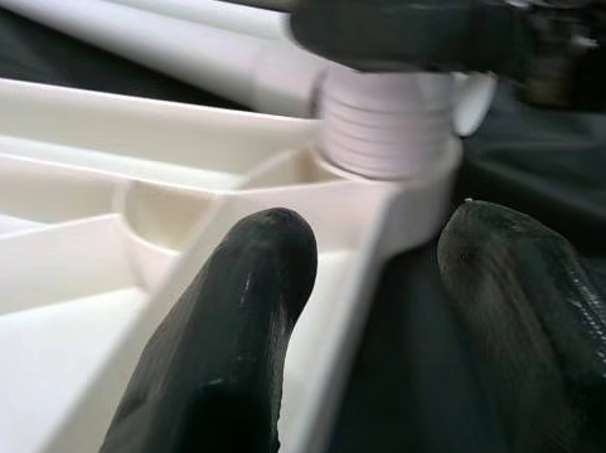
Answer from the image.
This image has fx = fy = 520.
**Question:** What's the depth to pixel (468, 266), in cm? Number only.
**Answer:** 9

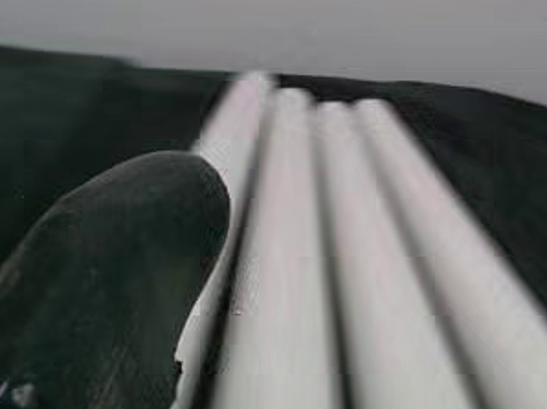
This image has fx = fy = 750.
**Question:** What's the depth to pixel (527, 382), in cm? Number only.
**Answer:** 18

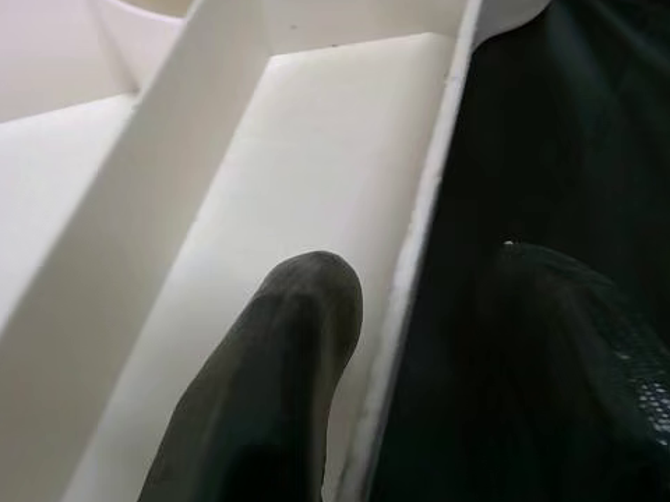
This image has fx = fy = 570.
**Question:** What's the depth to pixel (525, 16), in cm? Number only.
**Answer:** 19

